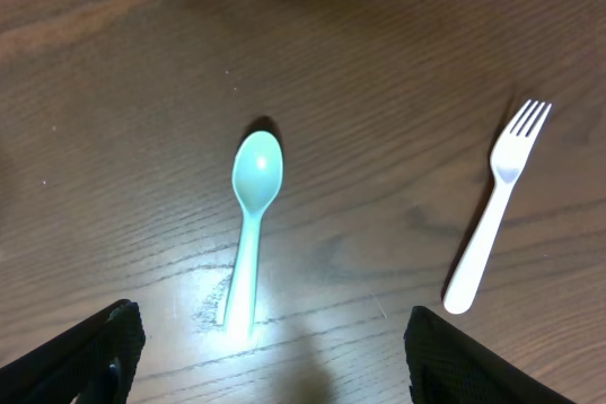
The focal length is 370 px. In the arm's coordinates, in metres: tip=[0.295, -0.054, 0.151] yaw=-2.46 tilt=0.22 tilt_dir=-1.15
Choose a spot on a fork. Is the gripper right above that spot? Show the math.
Fork: at (516, 140)
Where the gripper would land: (256, 201)
Gap right in the picture ~ 0.173 m
Gap up in the picture ~ 0.041 m
Picture right, in the arm's axes = (cos(yaw), sin(yaw)) = (cos(-2.46), sin(-2.46)) = (-0.777, -0.630)
Picture up, in the arm's axes = (-sin(yaw), cos(yaw)) = (0.630, -0.777)
Move = gap right * picture right + gap up * picture up = 0.173 * (-0.777, -0.630) + 0.041 * (0.630, -0.777) = (-0.109, -0.141) m
New position = tip + move = (0.295, -0.054) + (-0.109, -0.141) = (0.186, -0.195) m
Length of the move = sqrt((-0.109)**2 + (-0.141)**2) = 0.178 m
Lined up (within 0.02 m)? 0.178 >= 0.02, so no
